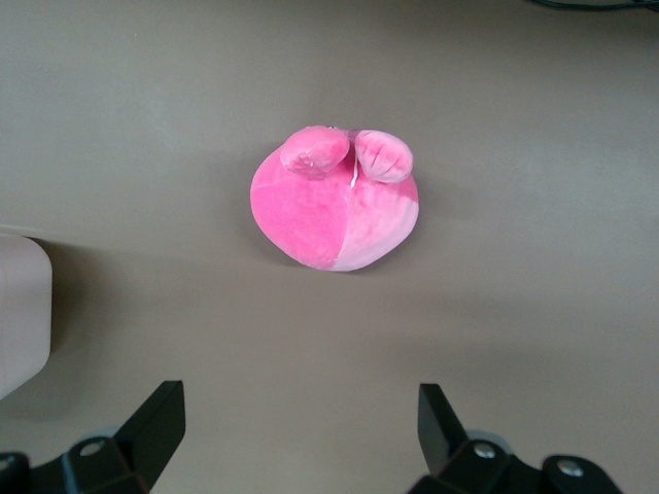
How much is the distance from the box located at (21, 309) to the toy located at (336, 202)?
~384 millimetres.

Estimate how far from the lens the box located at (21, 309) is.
~450 millimetres.

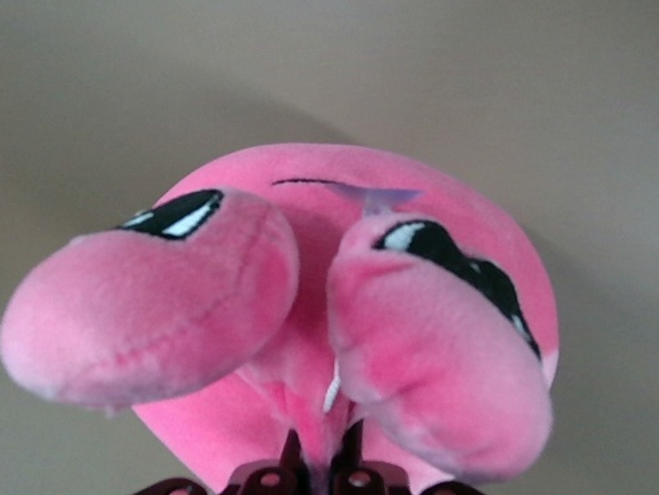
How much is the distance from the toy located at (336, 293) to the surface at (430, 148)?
~212 millimetres.

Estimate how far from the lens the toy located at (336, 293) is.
~108 millimetres.

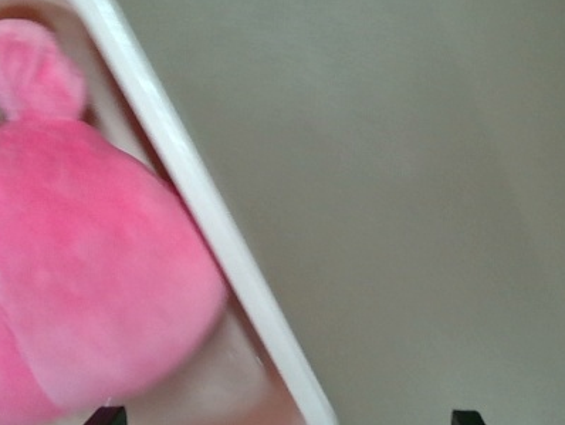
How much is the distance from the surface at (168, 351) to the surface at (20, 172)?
~115 millimetres.

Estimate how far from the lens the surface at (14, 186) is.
~272 millimetres.

